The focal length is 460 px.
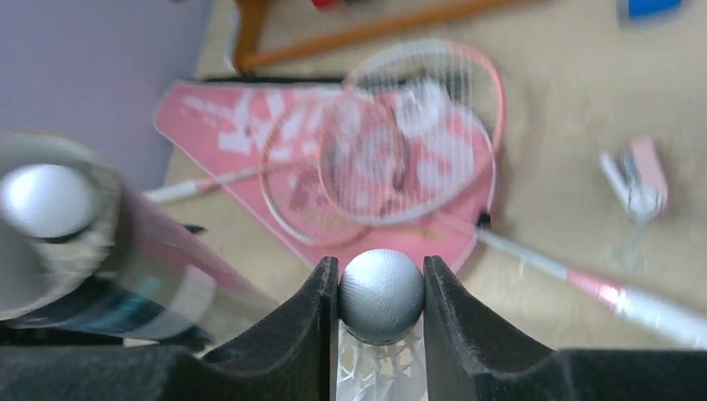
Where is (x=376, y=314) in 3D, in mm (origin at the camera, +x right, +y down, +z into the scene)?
(6, 30, 122)

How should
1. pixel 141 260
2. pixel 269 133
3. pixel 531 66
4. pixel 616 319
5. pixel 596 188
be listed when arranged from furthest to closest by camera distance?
pixel 269 133 > pixel 531 66 > pixel 596 188 > pixel 616 319 > pixel 141 260

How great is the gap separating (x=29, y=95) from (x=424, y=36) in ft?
1.987

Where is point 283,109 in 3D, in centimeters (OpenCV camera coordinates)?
(-9.8, -12.9, 66.9)

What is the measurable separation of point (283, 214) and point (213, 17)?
1.646 ft

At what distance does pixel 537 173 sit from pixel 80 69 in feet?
2.434

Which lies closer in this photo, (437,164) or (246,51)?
(437,164)

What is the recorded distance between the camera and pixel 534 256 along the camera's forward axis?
405 millimetres

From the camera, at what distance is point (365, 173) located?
1.767ft

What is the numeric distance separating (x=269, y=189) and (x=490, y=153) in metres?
0.323

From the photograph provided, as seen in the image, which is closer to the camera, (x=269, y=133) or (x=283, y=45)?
(x=269, y=133)

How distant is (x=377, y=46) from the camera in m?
0.606

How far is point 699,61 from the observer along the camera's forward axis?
36.5cm

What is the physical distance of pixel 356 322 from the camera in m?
0.124

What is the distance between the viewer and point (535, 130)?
0.439 m

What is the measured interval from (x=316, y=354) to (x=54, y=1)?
0.884 m

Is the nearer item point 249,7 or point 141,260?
point 141,260

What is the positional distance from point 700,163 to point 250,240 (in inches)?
20.92

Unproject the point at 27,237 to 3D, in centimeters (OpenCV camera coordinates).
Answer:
(-11.1, 1.3, 16.4)

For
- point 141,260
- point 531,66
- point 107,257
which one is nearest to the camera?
point 107,257

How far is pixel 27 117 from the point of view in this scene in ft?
2.418

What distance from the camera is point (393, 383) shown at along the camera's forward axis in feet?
0.538

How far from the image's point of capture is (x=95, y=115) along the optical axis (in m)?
0.808
